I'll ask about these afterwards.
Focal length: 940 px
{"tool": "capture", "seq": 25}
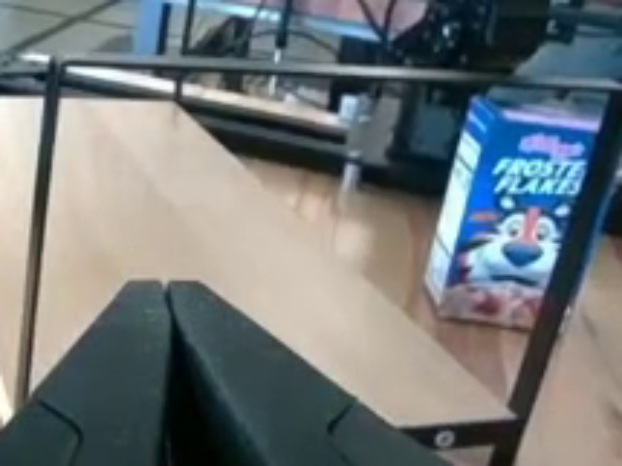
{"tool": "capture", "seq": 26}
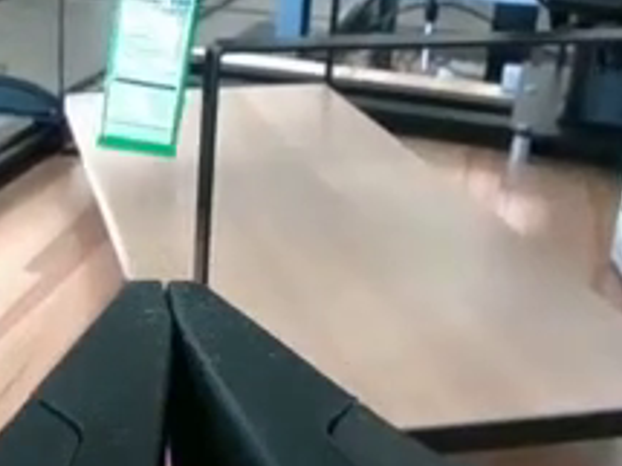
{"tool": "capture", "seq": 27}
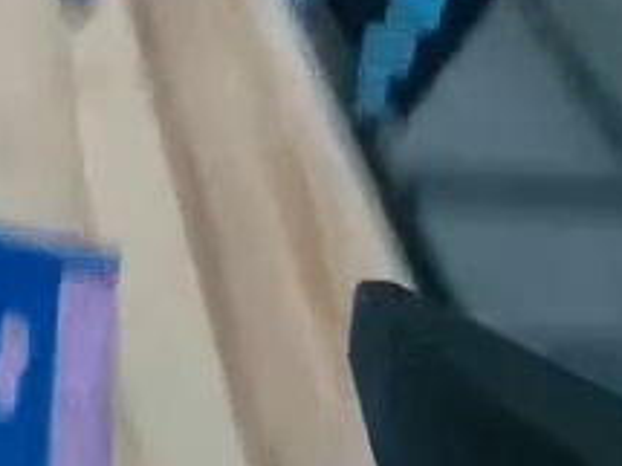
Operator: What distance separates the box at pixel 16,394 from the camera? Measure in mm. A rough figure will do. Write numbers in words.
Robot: one hundred fifty-seven millimetres
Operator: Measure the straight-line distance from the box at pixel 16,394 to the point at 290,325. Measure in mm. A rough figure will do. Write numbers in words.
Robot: two hundred twelve millimetres
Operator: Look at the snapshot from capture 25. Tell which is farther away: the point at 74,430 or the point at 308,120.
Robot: the point at 308,120
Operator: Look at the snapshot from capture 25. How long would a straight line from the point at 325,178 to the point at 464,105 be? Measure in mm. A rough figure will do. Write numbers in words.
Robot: one hundred seventeen millimetres
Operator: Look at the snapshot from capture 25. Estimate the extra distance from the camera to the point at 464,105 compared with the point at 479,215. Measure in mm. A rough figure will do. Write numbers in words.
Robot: one hundred ninety-one millimetres
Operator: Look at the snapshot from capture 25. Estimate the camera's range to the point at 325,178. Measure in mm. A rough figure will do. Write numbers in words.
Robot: seven hundred sixty-six millimetres
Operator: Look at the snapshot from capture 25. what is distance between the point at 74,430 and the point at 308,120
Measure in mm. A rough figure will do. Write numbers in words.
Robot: seven hundred seventy-eight millimetres
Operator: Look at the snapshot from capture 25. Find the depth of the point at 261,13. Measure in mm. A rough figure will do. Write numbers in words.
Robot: one thousand eight hundred twenty millimetres
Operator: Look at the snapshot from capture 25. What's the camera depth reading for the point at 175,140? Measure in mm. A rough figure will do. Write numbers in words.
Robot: six hundred thirty-five millimetres
